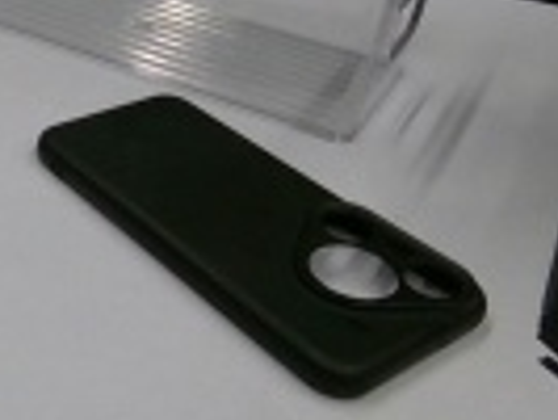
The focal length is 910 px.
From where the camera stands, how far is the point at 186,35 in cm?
43.1

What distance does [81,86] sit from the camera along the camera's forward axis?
0.417m

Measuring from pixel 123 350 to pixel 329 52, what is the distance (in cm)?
17.9

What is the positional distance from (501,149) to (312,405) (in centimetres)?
19.5

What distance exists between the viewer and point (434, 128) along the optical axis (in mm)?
442

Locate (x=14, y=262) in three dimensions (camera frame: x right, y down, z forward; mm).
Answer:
(-90, 18, 304)

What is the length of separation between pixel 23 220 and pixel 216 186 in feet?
0.243

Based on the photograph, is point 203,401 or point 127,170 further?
point 127,170

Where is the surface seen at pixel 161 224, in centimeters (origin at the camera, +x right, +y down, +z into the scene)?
(-4.2, 0.5, 32.2)

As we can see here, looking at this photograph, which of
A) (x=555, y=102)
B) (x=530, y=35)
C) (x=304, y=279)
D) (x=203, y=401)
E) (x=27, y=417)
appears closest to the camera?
(x=27, y=417)

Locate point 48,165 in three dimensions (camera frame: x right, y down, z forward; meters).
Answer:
(-0.092, -0.017, 0.356)

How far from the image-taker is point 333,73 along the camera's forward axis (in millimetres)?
409

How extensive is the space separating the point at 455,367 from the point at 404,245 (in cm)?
4.7

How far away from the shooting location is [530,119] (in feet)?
1.530

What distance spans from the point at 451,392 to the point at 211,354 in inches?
2.85

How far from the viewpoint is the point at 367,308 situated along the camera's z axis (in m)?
0.305

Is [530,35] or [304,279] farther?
[530,35]

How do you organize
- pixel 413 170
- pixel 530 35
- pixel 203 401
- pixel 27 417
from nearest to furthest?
pixel 27 417 < pixel 203 401 < pixel 413 170 < pixel 530 35

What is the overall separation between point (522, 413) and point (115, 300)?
0.126 meters

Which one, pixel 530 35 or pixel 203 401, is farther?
pixel 530 35

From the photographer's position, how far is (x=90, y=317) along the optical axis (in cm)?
29.1

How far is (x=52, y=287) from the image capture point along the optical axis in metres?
0.298

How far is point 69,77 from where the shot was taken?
422 millimetres
